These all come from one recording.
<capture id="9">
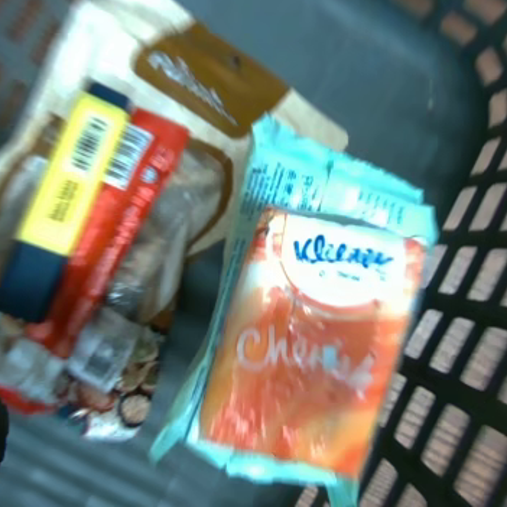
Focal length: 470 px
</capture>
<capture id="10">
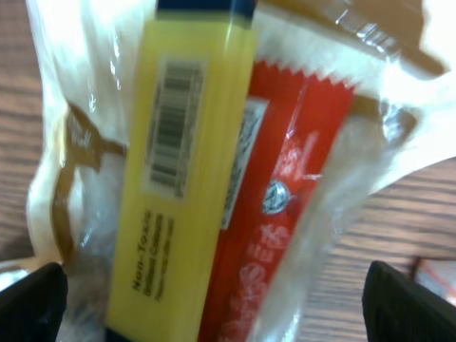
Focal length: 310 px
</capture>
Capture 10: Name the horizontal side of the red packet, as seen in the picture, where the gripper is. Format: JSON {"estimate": "left"}
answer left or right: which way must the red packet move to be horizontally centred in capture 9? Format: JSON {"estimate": "right"}
